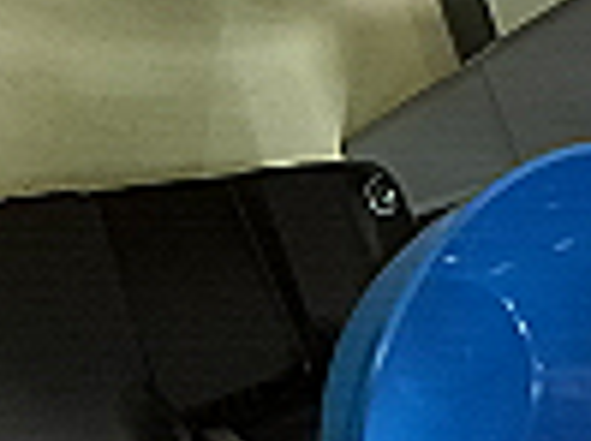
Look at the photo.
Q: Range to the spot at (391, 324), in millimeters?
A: 133
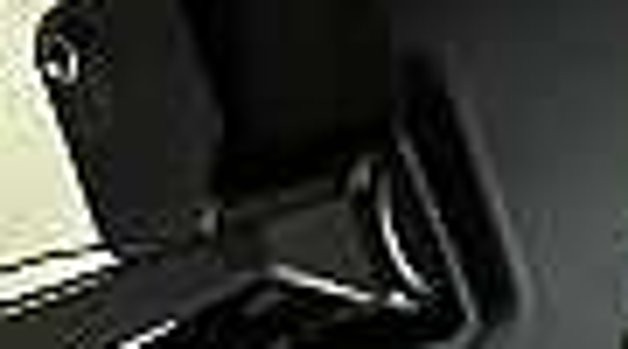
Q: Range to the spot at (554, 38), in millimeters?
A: 402
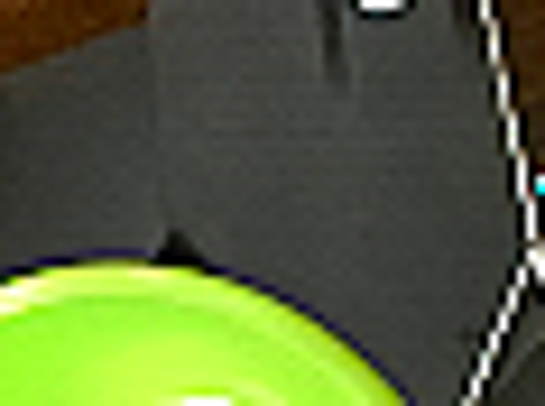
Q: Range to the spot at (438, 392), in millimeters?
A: 426
